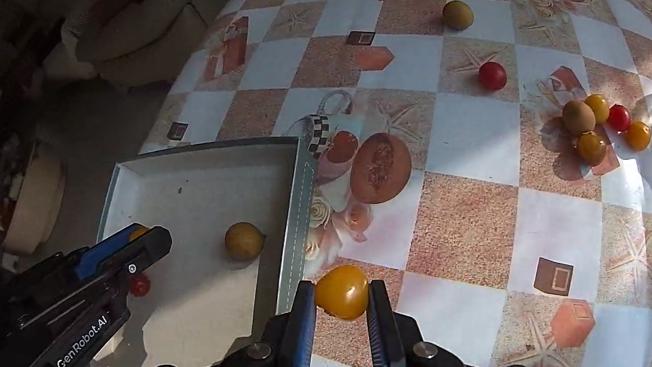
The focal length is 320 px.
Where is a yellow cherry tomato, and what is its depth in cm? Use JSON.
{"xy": [342, 293], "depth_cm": 10.8}
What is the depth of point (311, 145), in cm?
23.7
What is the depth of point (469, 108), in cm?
20.6
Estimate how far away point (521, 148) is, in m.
0.185
